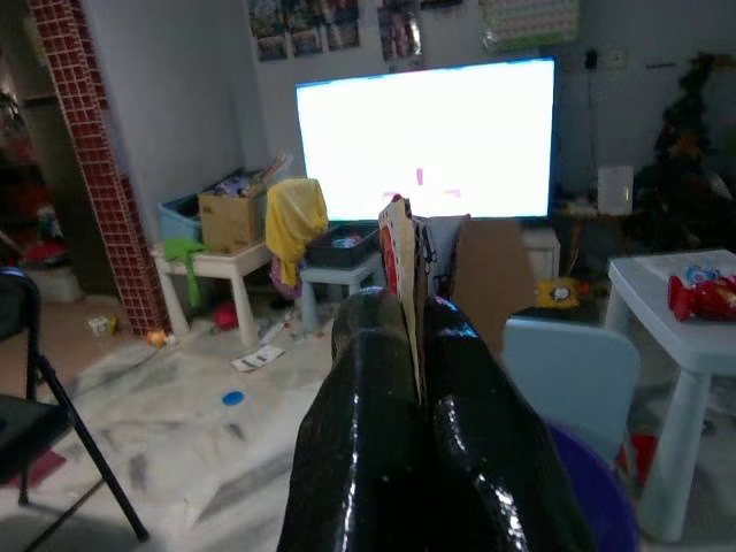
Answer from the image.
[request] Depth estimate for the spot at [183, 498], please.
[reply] about 1.065 meters
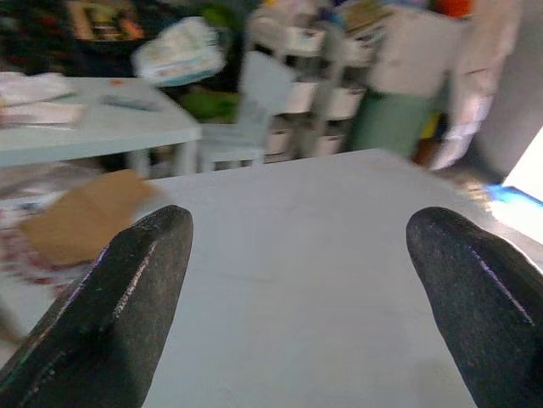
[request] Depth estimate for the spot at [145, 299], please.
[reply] about 0.066 meters
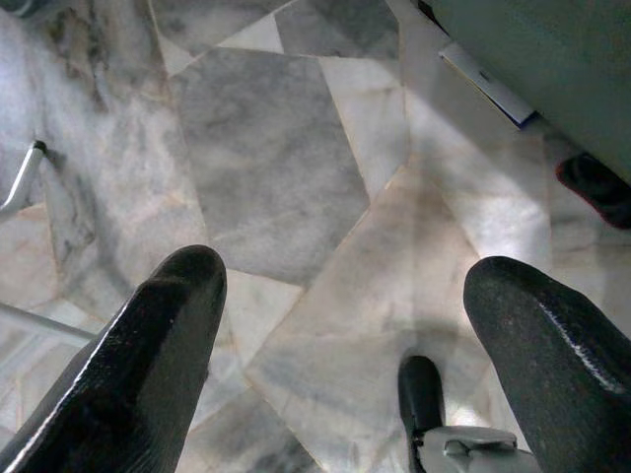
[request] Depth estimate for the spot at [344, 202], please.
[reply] about 0.696 meters
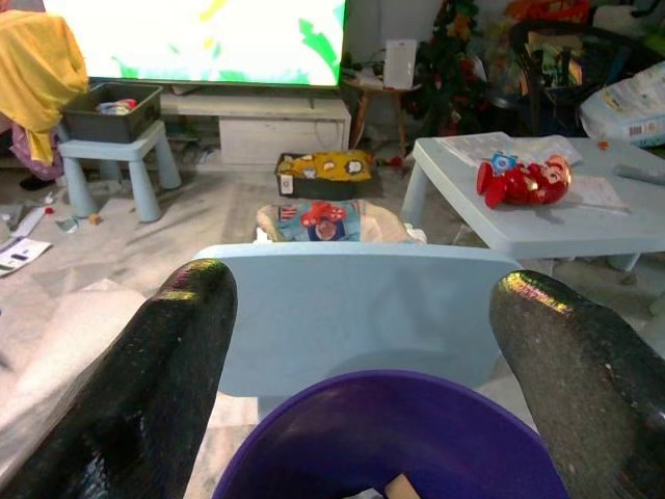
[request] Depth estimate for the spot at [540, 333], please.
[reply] about 0.081 meters
